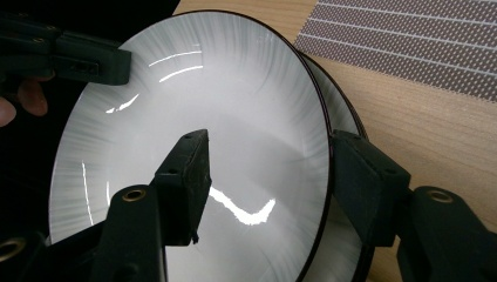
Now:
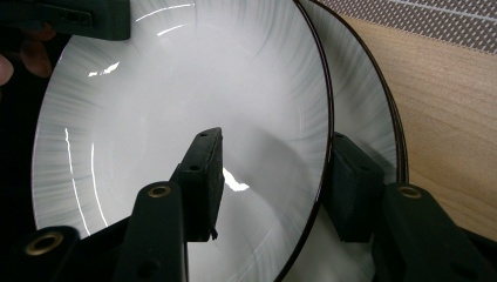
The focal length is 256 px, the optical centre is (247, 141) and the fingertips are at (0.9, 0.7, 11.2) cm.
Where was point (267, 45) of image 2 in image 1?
[268, 81]
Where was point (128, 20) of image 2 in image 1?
[128, 68]
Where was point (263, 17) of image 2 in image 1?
[263, 59]
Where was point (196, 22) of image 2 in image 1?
[203, 65]
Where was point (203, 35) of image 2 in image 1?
[210, 75]
